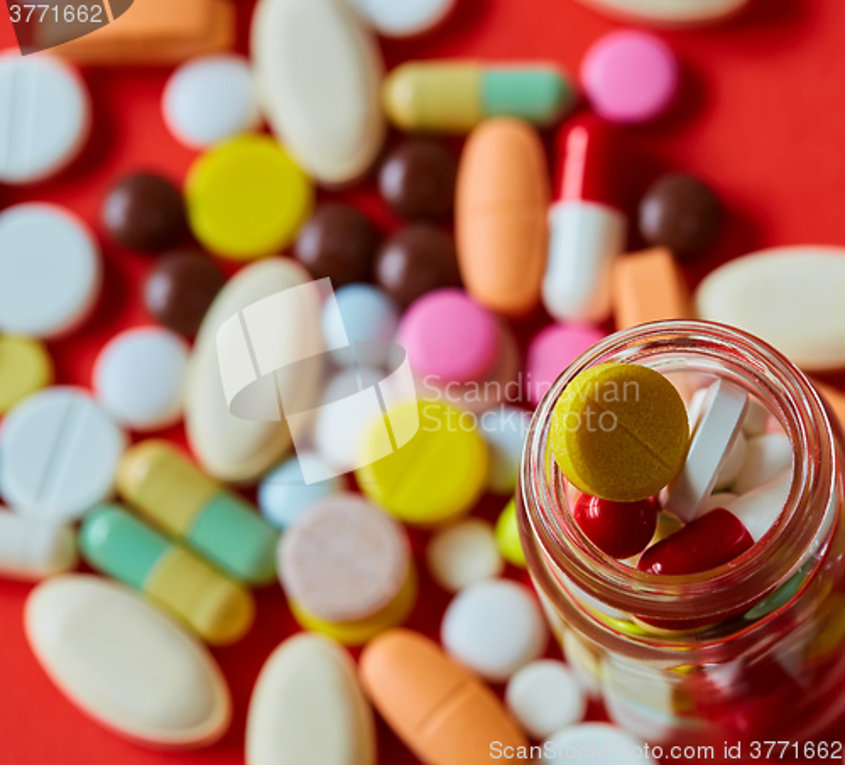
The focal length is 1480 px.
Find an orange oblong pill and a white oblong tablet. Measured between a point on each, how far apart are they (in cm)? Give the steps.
Orange oblong pill: at (502, 215), depth ≈ 14.3 cm
White oblong tablet: at (127, 662), depth ≈ 13.6 cm
Offset in the image plane ≈ 5.5 cm
Depth offset = 14.3 - 13.6 = 0.7 cm
Distance = sqrt(offset in the image plane^2 + depth offset^2) = sqrt(5.5^2 + 0.7^2) = 5.5 cm
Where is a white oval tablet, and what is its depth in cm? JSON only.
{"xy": [205, 382], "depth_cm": 14.3}
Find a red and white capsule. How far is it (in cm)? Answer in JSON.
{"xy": [585, 223], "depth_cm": 14.1}
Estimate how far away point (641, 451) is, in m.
0.100
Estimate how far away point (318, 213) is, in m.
0.147
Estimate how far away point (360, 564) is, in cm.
13.6
